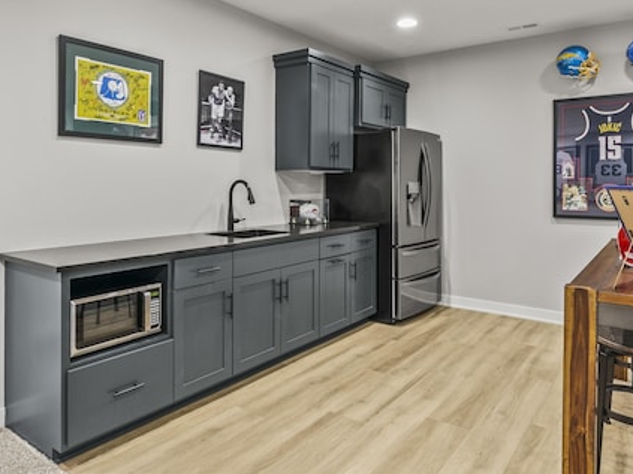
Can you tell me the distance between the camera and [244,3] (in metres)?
3.78

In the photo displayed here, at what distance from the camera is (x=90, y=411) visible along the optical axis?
232 centimetres

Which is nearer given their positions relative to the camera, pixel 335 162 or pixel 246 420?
pixel 246 420

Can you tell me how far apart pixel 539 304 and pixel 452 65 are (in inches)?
97.0

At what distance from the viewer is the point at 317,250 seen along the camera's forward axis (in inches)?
148

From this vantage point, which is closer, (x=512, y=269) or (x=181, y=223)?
(x=181, y=223)

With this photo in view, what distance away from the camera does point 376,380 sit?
3.21 m

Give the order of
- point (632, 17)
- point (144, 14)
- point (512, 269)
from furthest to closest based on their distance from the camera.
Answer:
point (512, 269) → point (632, 17) → point (144, 14)

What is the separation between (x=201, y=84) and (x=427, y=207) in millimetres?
2311

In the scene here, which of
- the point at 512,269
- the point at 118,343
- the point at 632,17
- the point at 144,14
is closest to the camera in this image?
the point at 118,343

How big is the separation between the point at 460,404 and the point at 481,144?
2871mm

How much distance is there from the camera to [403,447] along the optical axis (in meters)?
2.40

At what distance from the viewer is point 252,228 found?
13.6 ft

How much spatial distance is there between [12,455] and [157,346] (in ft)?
2.53

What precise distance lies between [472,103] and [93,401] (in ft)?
13.7

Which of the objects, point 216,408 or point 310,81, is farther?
point 310,81

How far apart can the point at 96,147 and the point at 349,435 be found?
2.15 m

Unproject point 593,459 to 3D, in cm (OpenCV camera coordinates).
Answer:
(90, 72, 165)

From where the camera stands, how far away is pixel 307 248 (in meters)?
3.64

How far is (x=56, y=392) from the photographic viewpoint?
2236mm

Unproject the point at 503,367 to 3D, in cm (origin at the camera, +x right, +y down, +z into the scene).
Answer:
(127, 88, 345)

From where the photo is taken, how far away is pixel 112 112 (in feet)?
9.90

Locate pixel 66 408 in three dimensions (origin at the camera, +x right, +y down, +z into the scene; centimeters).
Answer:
(-110, 75, 223)
